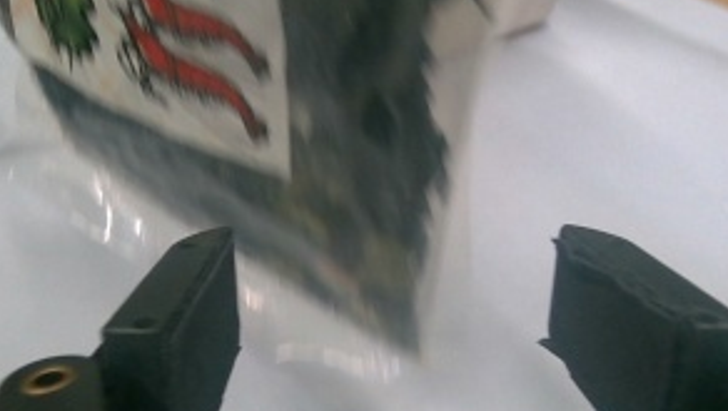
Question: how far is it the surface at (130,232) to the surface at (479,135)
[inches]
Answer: 6.7 in.

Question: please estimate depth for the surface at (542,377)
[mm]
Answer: 179 mm.

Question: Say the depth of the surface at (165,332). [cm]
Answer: 6.6 cm.

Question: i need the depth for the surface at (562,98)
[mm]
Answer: 297 mm.

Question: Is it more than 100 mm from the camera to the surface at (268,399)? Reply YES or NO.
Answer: YES.

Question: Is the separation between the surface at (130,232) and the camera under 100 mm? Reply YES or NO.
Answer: NO.

